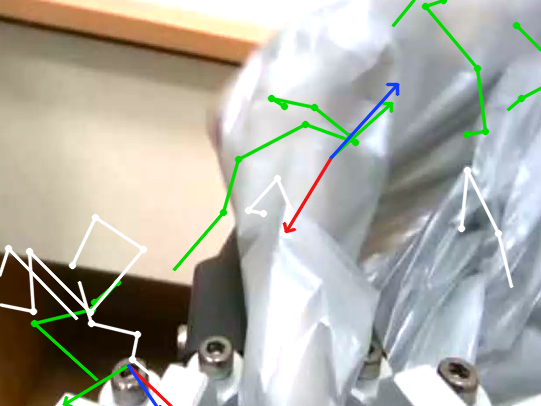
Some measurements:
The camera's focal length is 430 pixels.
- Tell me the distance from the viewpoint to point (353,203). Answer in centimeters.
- 12 centimetres
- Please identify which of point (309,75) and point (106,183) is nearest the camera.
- point (309,75)
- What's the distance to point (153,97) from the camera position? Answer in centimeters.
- 32 centimetres
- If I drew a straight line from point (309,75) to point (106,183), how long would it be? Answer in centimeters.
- 26 centimetres
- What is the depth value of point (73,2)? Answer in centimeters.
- 30 centimetres
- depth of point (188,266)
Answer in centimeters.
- 37 centimetres
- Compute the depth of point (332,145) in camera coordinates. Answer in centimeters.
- 12 centimetres
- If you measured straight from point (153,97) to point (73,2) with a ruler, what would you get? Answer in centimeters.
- 7 centimetres
